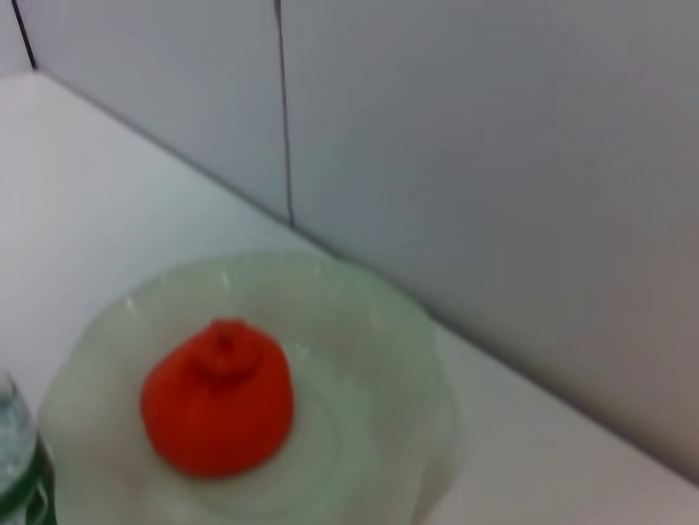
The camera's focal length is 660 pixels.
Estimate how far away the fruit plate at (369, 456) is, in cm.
34.6
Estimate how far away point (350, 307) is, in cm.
42.3
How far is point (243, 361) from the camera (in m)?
0.36
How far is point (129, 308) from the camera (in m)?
0.40
